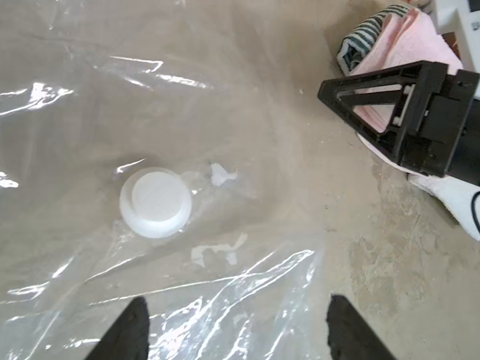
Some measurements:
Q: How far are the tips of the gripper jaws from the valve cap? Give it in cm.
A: 16.2 cm
